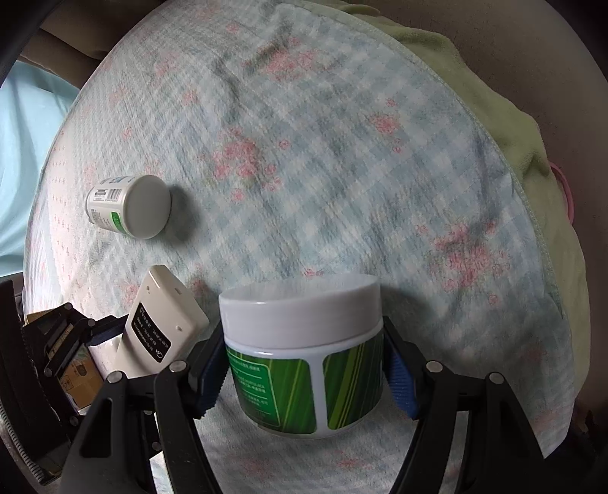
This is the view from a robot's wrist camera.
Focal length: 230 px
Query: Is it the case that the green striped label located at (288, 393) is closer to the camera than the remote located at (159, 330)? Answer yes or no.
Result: yes
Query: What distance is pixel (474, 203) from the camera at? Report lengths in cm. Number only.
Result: 12.0
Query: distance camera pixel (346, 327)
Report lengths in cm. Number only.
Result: 7.7
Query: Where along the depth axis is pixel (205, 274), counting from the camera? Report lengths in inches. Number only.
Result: 6.9
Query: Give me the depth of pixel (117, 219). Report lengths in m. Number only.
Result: 0.144
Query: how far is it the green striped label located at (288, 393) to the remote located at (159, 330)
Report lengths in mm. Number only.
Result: 110
